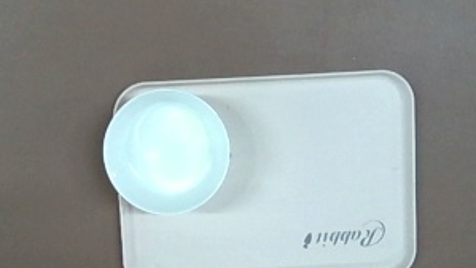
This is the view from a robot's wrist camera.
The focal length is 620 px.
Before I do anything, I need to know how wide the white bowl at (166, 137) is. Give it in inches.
~4.7 inches

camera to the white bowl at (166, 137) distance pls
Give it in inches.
~24.2 inches

